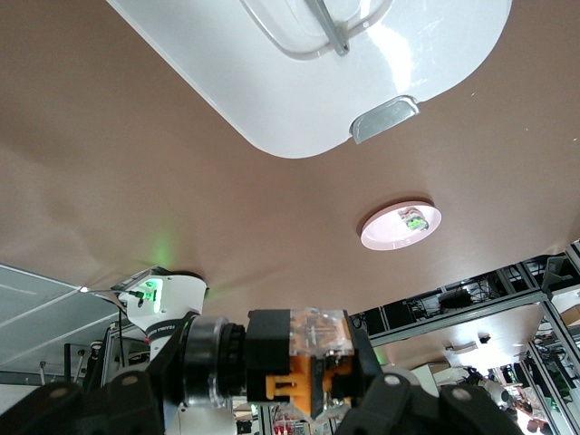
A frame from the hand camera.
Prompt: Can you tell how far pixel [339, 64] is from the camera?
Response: Approximately 27.1 cm.

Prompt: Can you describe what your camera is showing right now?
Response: I see a brown surface with a large glossy white object at the top and a small pale pink oval item on it, with my black and orange gripper at the bottom and metal framing and clutter in the background.

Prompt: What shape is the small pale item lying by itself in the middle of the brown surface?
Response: It looks oval.

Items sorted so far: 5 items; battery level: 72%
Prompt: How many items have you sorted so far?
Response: 5 items

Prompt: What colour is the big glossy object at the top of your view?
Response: It is white.

